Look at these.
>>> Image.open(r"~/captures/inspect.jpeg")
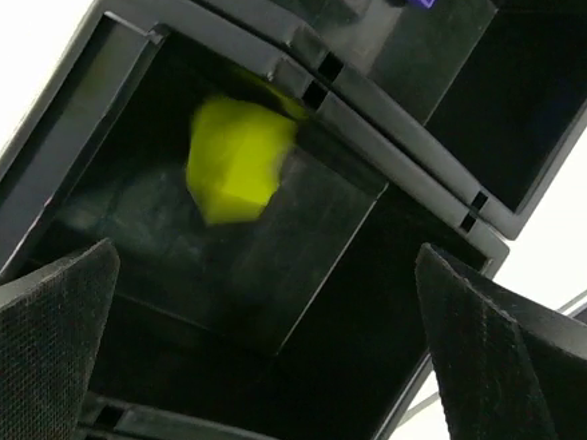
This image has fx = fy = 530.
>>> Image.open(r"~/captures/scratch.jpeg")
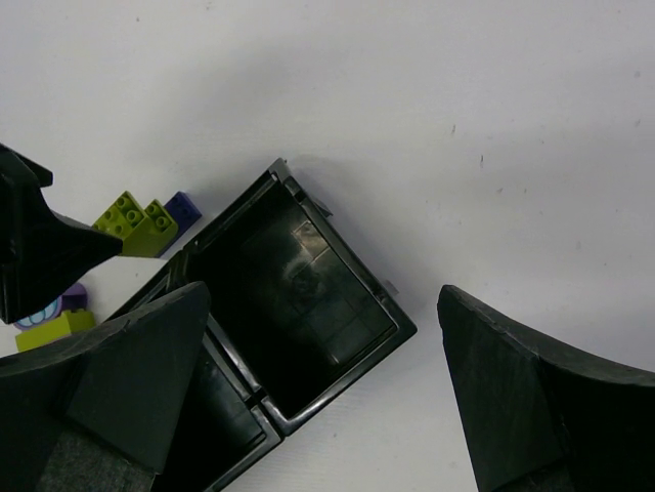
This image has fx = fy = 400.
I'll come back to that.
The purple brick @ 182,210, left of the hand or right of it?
left
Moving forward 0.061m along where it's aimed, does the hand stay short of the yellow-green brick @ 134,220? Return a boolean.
true
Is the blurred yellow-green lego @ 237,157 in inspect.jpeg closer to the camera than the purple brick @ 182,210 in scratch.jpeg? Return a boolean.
true
